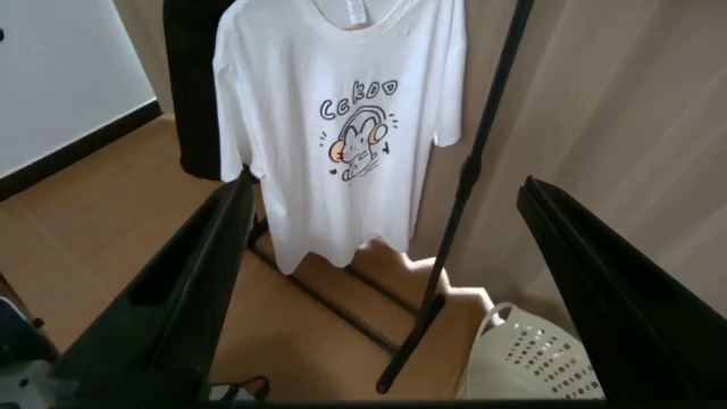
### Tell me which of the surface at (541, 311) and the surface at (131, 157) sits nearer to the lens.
The surface at (541, 311)

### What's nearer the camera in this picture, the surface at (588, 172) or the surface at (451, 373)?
The surface at (588, 172)

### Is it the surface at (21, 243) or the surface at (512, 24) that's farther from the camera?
The surface at (21, 243)

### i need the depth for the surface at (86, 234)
1.444 m

